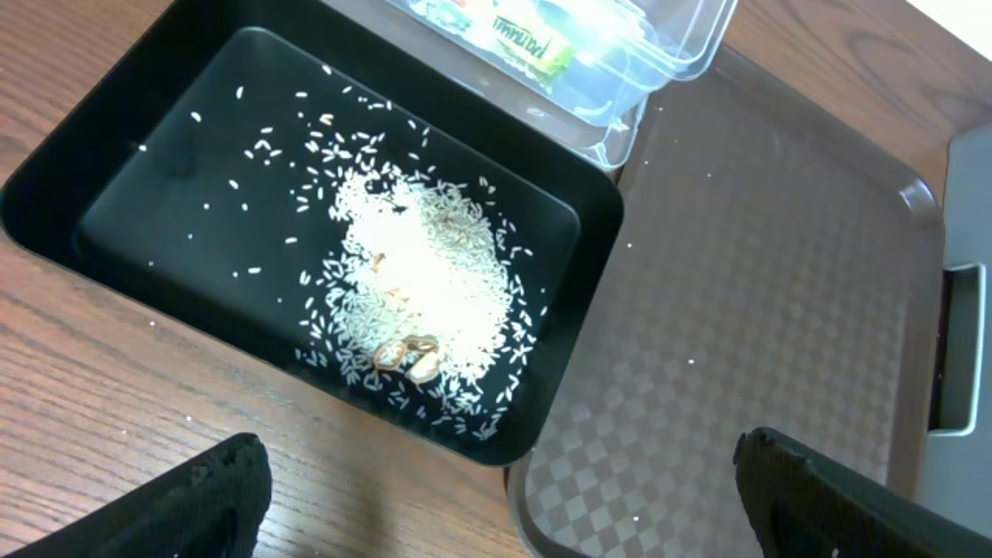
Query: How far is the black tray at <161, 177> from the fingertips, broken down into sideways, up-down and forward-back? Report lengths in cm. Reply in plain English.
Result: You'd move 18.5 centimetres left, 0.3 centimetres up and 19.9 centimetres forward.
